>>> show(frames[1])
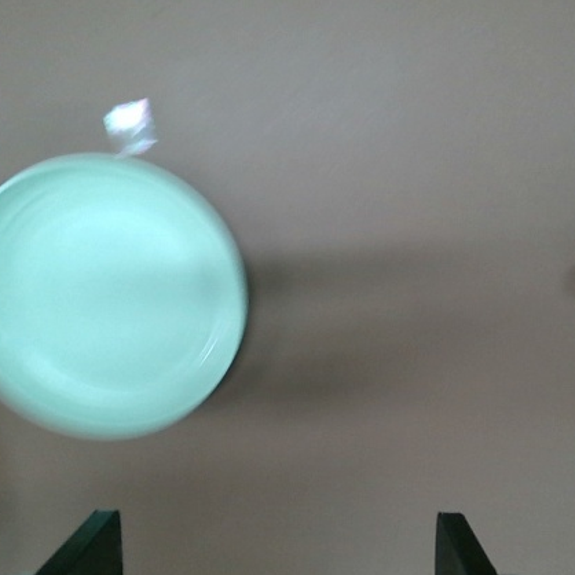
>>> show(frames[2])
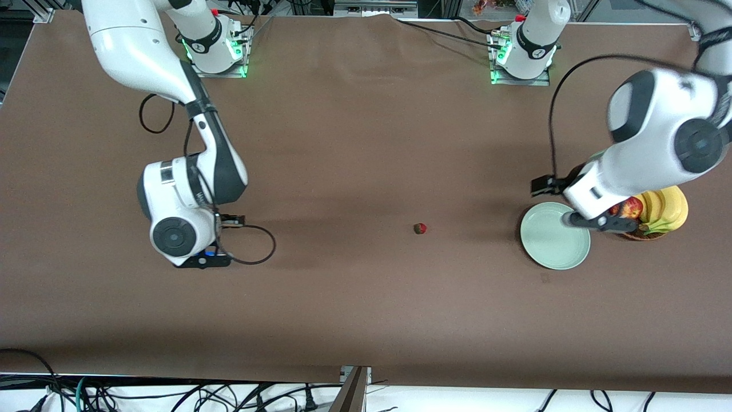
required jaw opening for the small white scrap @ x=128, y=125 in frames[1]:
3.2 centimetres
